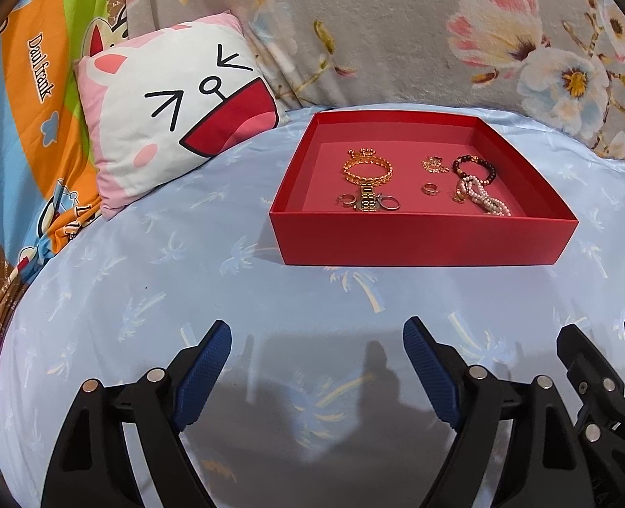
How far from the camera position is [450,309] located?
0.148 m

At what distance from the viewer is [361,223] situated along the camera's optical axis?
0.513 ft

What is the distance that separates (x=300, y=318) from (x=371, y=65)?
44.0 cm

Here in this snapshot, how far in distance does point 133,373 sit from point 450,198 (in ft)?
1.026

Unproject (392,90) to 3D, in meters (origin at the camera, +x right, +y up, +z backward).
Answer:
(0.147, 0.301, -0.393)

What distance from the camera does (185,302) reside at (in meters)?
0.179

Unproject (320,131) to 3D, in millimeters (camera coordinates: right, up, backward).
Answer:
(11, 173, -339)

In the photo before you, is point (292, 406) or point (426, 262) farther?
point (426, 262)

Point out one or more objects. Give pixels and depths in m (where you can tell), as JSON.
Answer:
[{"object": "dark bead bracelet", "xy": [475, 168]}, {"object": "small gold ring", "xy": [431, 189]}, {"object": "colourful printed cloth", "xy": [16, 116]}, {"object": "pink-and-white cartoon cushion", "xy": [172, 116], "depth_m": 0.301}, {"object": "shallow red tray", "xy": [420, 239], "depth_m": 0.158}, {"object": "pearl strand", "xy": [488, 198]}]

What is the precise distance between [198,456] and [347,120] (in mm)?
388

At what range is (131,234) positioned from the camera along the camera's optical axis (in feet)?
0.867

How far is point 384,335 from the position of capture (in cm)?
14.4

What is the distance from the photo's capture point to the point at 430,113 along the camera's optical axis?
294 mm

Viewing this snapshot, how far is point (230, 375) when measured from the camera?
0.443ft

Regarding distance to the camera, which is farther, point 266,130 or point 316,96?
point 316,96

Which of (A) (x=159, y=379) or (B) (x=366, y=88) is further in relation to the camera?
(B) (x=366, y=88)

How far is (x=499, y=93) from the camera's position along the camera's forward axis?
0.303m

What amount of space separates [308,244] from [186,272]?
110mm
